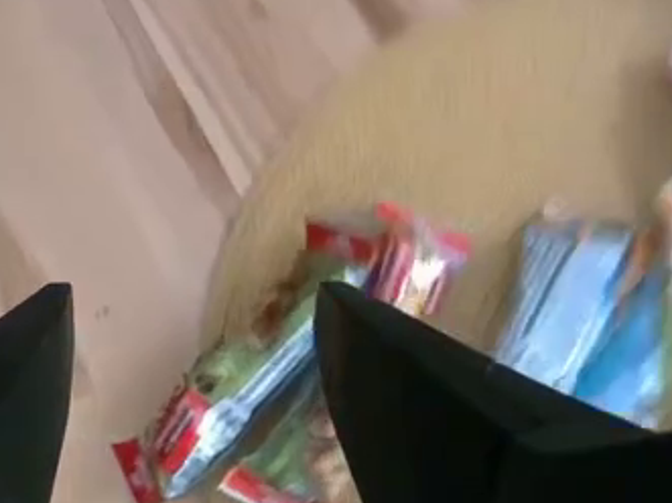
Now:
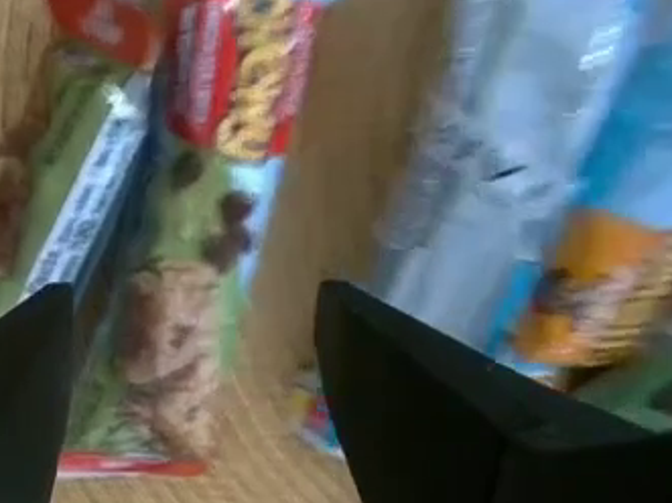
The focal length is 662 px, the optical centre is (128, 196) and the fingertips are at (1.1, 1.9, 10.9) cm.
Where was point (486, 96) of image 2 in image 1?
[533, 328]
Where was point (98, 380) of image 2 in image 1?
[286, 432]
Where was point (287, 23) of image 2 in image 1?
[435, 267]
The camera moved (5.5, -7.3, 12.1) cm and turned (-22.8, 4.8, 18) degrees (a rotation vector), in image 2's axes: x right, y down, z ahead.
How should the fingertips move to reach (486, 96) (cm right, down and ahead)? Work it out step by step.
In image 1: (533, 328)
Lens distortion: small
With the camera's turn undone = (533, 328) rotated by (22.8, -4.8, -18) degrees = (453, -58)
Shift in y = -58 - 96 = -154 px
Pixels from centre = -58 - 196 = -254 px
Depth = (focal length × move down - pixels from centre × move ahead) / shift = (662 × (-7.3) - (-254) × 12.1) / (-154) = (-4832.6 - (-3073.4)) / (-154) = -1759.2 / (-154) = 11.4 cm
Right of the camera = (x - centre x) × depth / focal length = (486 - 128) × 11.4 / 662 = 6.2 cm
Down from the camera = (y - centre y) × depth / focal length = (96 - 196) × 11.4 / 662 = -1.7 cm
From the fingertips = (right, down, depth) - fingertips = (6.2, -1.7, 11.4) - (1.1, 1.9, 10.9) = (5.1, -3.6, 0.5) cm
Between the fingers? no
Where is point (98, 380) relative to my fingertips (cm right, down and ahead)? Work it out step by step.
In image 1: (286, 432)
Lens distortion: small
With the camera's turn undone = (286, 432) rotated by (22.8, -4.8, -18) degrees = (244, 114)
Shift in y = 114 - 380 = -266 px
Pixels from centre = 114 - 196 = -82 px
Depth = (focal length × move down - pixels from centre × move ahead) / shift = (662 × (-7.3) - (-82) × 12.1) / (-266) = (-4832.6 - (-992.2)) / (-266) = -3840.4 / (-266) = 14.4 cm
Right of the camera = (x - centre x) × depth / focal length = (98 - 128) × 14.4 / 662 = -0.7 cm
Down from the camera = (y - centre y) × depth / focal length = (380 - 196) × 14.4 / 662 = 4.0 cm
From the fingertips = (right, down, depth) - fingertips = (-0.7, 4.0, 14.4) - (1.1, 1.9, 10.9) = (-1.8, 2.1, 3.5) cm
Between the fingers? no
